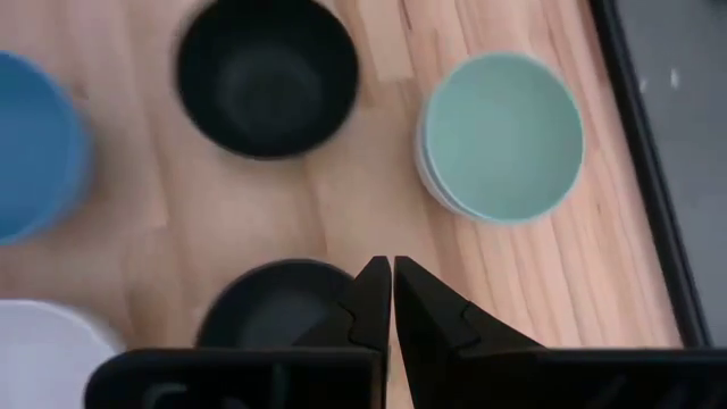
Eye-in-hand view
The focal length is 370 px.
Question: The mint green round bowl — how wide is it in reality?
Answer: 0.154 m.

